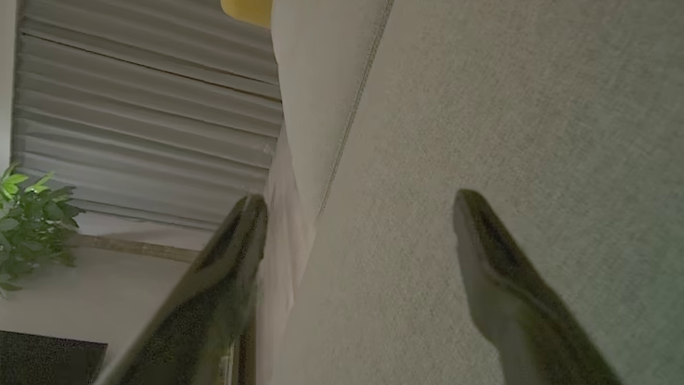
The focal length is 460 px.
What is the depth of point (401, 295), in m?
0.245
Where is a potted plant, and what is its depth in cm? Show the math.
Position in the image: (24, 225)
Opposite edges: (1, 177), (40, 267)
Apparent size = sqrt((40 - 1)^2 + (267 - 177)^2) = 98 px
Physical size: about 68.2 cm
Distance = focal length * physical size / apparent size = 460 * 68.2 / 98 = 320.1 cm
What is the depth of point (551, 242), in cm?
15.9
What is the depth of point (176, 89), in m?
3.695
